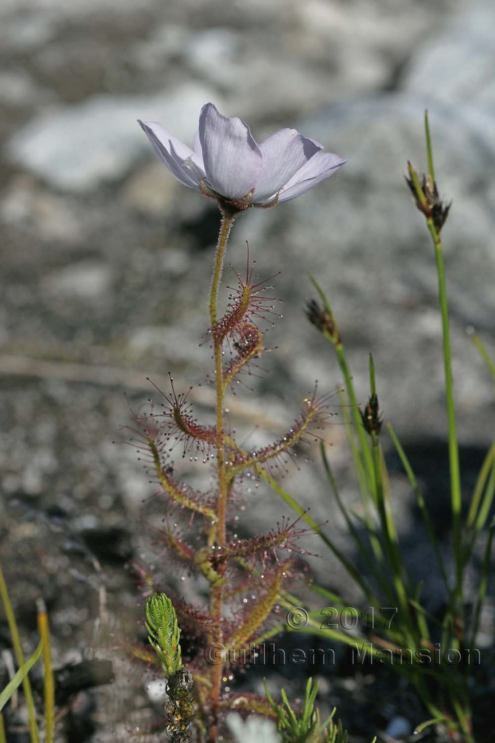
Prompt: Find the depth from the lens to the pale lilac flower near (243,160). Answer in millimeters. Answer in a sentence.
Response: From the viewpoint of this photo, the pale lilac flower near (243,160) is 250 mm away.

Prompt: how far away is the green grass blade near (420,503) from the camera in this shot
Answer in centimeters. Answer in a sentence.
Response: The green grass blade near (420,503) sits 33.0 cm from the camera.

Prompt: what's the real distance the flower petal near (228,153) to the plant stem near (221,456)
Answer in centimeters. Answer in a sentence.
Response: A string stretched from the flower petal near (228,153) to the plant stem near (221,456) would measure 7.4 cm.

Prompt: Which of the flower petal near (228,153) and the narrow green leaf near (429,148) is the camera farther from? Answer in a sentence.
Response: Of the flower petal near (228,153) and the narrow green leaf near (429,148), the one farther from the camera is the narrow green leaf.

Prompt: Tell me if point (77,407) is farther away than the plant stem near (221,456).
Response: Yep.

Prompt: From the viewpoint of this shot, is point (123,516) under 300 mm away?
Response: Nope.

